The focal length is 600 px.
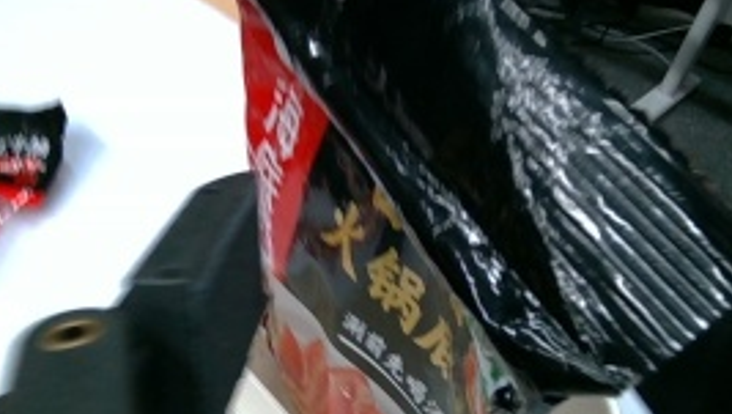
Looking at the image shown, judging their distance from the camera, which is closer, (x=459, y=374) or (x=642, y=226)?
(x=642, y=226)

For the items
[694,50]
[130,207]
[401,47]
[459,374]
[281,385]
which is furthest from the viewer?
[694,50]

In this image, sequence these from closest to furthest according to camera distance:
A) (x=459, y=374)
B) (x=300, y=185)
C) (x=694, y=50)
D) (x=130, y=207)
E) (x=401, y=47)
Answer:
(x=401, y=47) → (x=459, y=374) → (x=300, y=185) → (x=130, y=207) → (x=694, y=50)

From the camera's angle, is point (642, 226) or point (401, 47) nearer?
point (642, 226)

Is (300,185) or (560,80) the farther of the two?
(300,185)

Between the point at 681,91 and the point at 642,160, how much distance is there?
170.4 cm

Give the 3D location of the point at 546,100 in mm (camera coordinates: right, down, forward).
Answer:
(22, -13, 72)

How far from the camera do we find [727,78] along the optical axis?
5.491ft

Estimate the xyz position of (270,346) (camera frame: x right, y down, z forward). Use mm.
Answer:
(-35, 50, 220)

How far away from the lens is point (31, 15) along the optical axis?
0.444 m

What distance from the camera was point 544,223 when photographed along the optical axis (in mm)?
67

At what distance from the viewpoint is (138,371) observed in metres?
0.067

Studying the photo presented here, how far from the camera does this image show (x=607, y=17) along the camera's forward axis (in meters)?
1.779

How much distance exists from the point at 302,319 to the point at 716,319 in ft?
0.450

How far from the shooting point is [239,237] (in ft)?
0.282

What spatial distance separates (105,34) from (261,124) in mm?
320

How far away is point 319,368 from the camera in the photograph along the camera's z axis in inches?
7.19

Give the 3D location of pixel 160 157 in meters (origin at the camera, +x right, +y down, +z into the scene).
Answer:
(-0.122, -0.030, 0.354)

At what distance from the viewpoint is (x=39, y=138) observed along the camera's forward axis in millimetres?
333

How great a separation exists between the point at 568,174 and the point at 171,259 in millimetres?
50

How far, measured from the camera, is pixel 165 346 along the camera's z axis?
0.236 ft

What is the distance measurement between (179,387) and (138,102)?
0.348 m

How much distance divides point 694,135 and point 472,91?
1.630m
